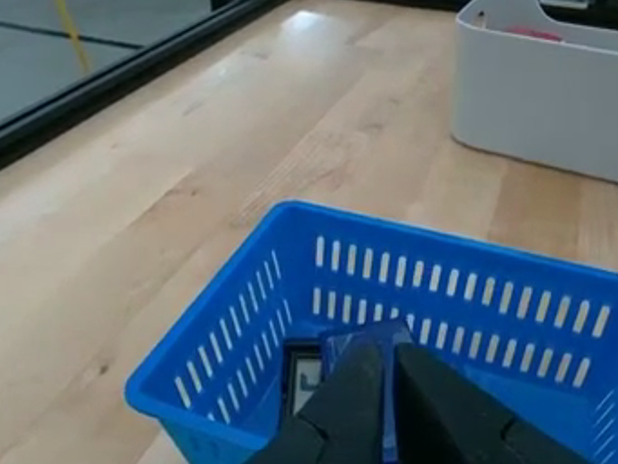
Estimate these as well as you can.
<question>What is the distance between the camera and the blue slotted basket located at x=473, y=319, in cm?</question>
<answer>24.0</answer>
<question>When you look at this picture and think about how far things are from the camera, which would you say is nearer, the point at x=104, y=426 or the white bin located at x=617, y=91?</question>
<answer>point at x=104, y=426</answer>
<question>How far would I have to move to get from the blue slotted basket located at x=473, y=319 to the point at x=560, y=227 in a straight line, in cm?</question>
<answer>13.4</answer>
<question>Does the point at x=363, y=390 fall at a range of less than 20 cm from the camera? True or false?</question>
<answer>true</answer>
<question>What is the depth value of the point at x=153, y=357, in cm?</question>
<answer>18.8</answer>
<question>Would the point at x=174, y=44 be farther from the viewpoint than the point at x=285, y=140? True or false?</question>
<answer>true</answer>
